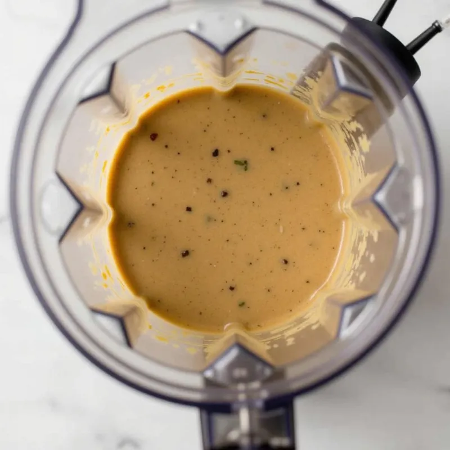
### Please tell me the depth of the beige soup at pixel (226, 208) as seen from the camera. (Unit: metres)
Roughly 0.404 m from the viewpoint.

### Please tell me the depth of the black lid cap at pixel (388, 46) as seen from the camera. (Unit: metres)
Roughly 0.365 m from the viewpoint.

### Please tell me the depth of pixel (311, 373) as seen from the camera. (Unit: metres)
Roughly 0.356 m from the viewpoint.

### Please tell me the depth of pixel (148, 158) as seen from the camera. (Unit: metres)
Roughly 0.407 m from the viewpoint.

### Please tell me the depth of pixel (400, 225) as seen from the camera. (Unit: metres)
Roughly 0.361 m from the viewpoint.

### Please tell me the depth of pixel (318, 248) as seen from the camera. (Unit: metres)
Roughly 0.408 m from the viewpoint.

